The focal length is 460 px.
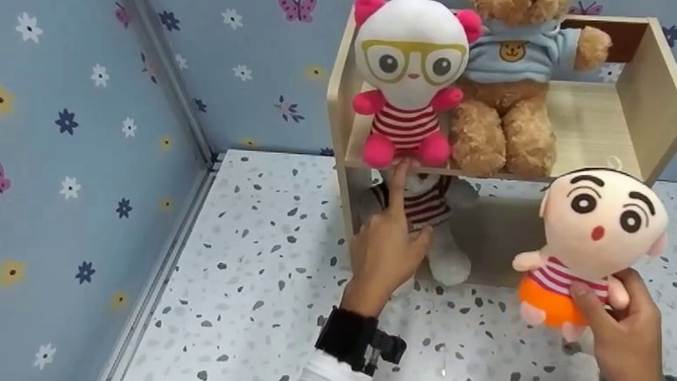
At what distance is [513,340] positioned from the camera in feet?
2.338

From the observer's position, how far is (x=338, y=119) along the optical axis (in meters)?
0.555

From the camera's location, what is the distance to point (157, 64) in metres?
0.906

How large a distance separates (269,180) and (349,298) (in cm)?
52.4

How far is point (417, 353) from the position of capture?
2.365 feet

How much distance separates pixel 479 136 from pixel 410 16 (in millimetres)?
156

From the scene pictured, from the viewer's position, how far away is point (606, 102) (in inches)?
25.01

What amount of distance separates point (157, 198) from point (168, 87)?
0.220 meters

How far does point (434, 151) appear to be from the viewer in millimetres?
563

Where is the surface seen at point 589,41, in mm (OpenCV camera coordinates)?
(299, -178, 526)

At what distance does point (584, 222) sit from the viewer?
1.364 feet

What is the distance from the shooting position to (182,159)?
102.9 cm

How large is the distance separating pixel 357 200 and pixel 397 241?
0.219 metres

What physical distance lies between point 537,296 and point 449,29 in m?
0.299

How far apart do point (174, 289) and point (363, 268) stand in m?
0.458

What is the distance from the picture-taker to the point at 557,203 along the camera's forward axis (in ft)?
1.441

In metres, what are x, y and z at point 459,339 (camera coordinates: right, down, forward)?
(0.200, 0.247, 0.727)

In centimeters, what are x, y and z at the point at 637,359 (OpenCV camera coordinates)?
(28.3, 16.0, 39.7)
